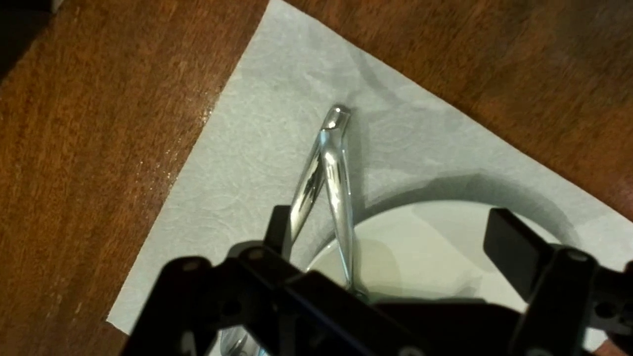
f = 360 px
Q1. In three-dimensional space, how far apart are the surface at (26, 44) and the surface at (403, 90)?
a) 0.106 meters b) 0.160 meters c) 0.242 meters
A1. c) 0.242 meters

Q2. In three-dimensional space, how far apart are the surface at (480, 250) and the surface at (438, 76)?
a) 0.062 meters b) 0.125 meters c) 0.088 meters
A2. b) 0.125 meters

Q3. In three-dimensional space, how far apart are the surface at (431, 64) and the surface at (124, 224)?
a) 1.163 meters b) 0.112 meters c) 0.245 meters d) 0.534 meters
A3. c) 0.245 meters

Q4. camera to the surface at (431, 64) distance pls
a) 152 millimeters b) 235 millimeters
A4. b) 235 millimeters

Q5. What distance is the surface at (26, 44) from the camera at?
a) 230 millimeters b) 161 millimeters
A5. a) 230 millimeters

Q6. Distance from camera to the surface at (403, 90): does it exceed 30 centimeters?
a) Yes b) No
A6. b) No

